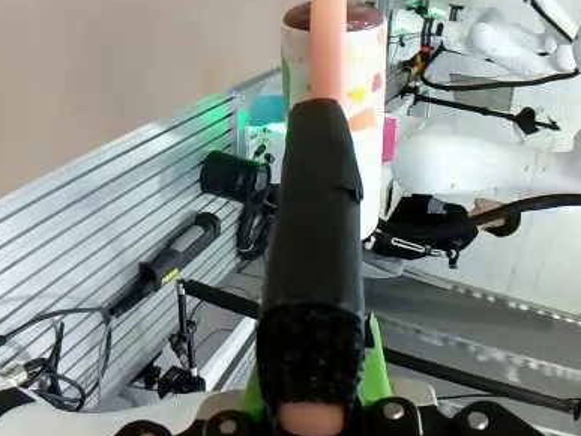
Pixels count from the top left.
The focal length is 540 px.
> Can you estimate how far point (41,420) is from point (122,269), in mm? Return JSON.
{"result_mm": 437}
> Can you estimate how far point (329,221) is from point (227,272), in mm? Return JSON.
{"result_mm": 1050}
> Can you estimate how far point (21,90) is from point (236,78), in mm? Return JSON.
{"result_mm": 336}
